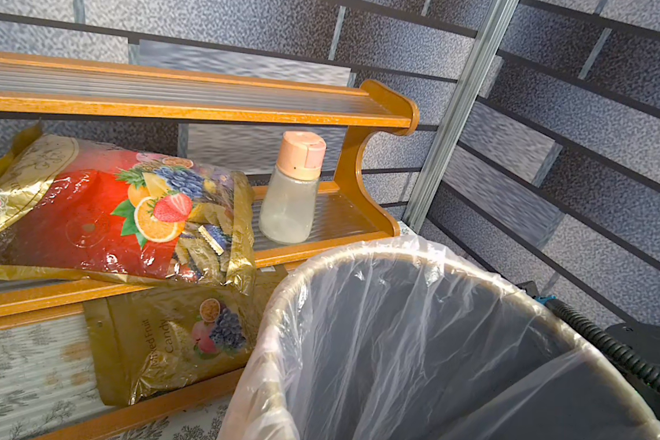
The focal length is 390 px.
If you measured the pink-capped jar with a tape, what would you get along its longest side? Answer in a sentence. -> The maximum extent of the pink-capped jar is roughly 121 mm.
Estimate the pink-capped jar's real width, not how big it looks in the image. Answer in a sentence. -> A grasp on the pink-capped jar requires a jaw opening of about 53 mm.
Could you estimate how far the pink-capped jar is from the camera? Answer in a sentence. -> The distance from the camera to the pink-capped jar comes out to 425 mm.
